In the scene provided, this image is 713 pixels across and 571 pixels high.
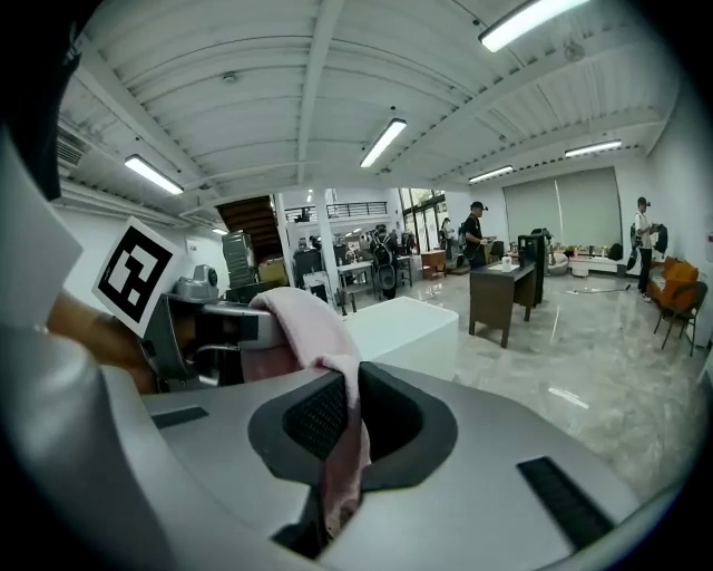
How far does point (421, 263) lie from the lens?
4.638 meters

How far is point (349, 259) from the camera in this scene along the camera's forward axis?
418.5 cm

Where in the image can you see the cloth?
(313, 322)

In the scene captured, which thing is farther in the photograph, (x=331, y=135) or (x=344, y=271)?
(x=344, y=271)

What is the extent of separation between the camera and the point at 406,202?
479.5 cm

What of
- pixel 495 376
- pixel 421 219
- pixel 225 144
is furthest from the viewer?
pixel 421 219

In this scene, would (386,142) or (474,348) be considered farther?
(386,142)

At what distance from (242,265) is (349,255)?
254.4 centimetres

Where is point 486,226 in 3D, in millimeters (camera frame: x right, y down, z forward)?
(4104, -1664, 4520)

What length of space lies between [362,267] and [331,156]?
7.463 feet

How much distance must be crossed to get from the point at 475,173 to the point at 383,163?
240.0 centimetres

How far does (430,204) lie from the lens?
15.424 feet

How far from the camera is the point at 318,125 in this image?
5.918ft

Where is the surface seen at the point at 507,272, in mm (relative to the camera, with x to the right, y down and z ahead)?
(1368, -58, 1250)

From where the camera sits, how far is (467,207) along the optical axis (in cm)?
448.5

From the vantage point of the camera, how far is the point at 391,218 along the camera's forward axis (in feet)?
16.172

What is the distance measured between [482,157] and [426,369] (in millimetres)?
4438

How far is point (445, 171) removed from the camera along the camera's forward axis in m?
3.659
